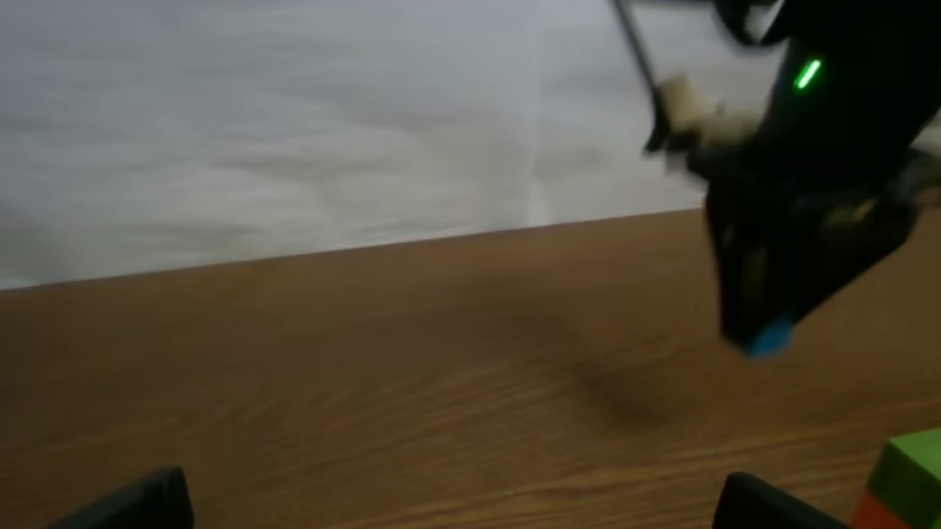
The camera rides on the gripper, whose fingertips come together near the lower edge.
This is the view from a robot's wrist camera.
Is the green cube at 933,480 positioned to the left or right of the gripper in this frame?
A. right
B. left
A.
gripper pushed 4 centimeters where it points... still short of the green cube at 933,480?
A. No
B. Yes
B.
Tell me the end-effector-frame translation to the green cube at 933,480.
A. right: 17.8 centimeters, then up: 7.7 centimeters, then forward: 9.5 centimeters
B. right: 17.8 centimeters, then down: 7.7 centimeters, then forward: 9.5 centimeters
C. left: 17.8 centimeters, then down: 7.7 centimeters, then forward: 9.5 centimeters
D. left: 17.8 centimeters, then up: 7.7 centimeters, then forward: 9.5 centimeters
B.
